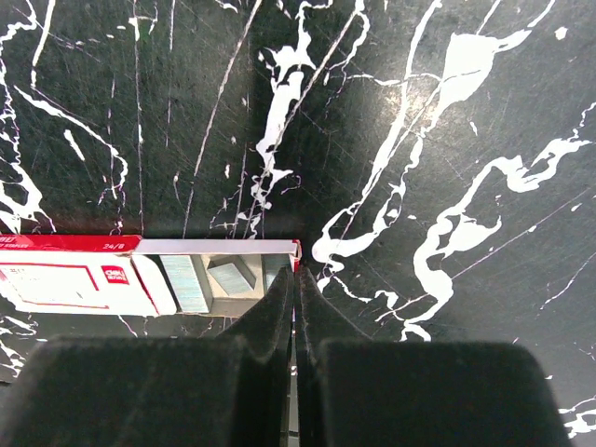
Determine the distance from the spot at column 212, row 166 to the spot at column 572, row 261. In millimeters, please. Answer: 140 mm.
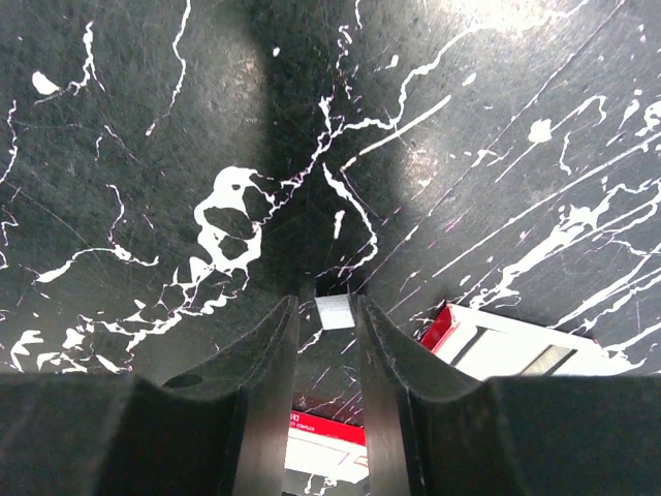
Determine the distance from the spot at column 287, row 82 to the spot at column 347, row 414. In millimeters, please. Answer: 163 mm.
